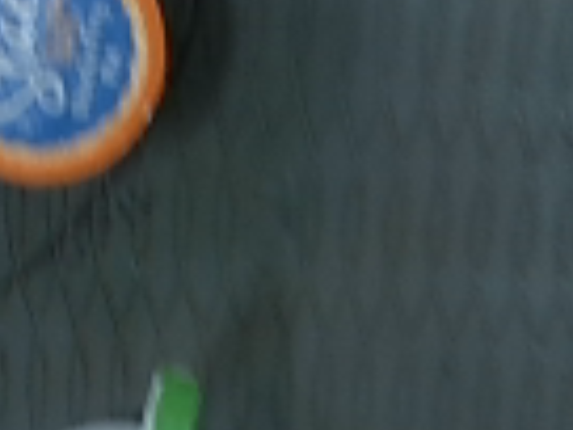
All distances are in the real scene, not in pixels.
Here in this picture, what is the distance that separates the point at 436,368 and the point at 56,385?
3.63 inches

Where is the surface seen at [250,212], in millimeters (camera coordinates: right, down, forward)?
(-8, -1, 303)

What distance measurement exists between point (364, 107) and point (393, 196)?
0.02 meters

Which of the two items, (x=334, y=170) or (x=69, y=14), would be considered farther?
(x=334, y=170)

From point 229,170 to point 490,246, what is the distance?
2.51 inches

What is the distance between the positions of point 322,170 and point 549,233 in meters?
0.06

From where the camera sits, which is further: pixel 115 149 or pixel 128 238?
pixel 128 238

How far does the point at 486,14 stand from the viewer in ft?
0.97

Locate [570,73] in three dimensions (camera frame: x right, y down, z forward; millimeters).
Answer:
(63, -31, 298)

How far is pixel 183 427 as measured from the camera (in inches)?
9.54

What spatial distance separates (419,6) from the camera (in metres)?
0.29

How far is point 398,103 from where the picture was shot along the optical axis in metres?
0.30

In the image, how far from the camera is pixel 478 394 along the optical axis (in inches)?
12.43

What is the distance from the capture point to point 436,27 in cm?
29.5

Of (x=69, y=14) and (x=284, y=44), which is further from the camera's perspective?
(x=284, y=44)

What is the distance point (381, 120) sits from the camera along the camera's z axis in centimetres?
29.9

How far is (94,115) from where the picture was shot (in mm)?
252

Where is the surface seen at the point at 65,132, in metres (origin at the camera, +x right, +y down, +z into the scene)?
(-0.044, -0.016, 0.252)

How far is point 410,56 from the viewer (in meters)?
0.30

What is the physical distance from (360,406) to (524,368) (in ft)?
0.13

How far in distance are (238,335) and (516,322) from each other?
66 mm
